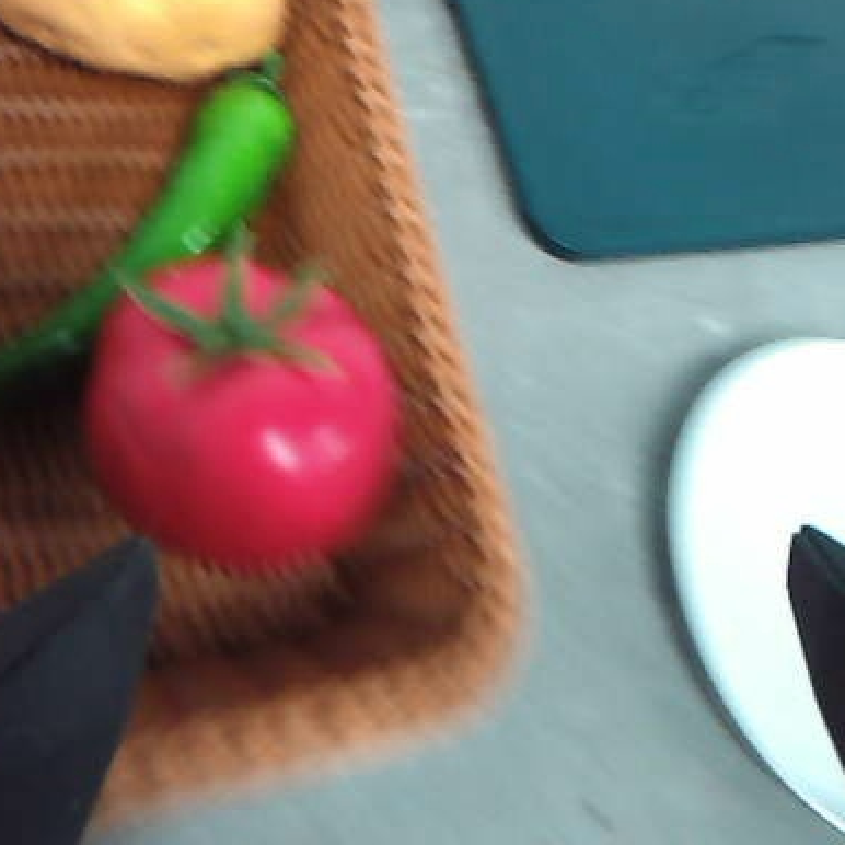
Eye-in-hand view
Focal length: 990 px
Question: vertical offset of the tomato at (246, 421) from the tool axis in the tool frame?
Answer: 1.4 inches down

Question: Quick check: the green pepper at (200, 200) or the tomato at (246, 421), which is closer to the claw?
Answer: The tomato

